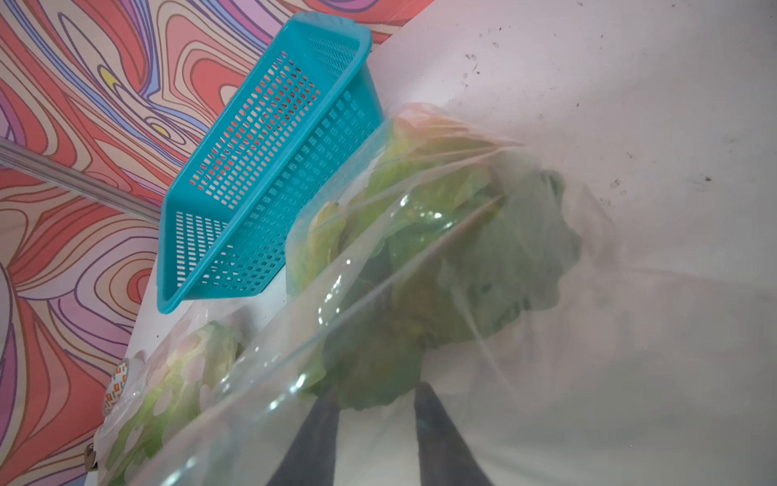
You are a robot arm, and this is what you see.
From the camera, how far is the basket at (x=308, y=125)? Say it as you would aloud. Twenty-five centimetres.
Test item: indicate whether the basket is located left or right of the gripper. Left.
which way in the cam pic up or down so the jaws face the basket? Up.
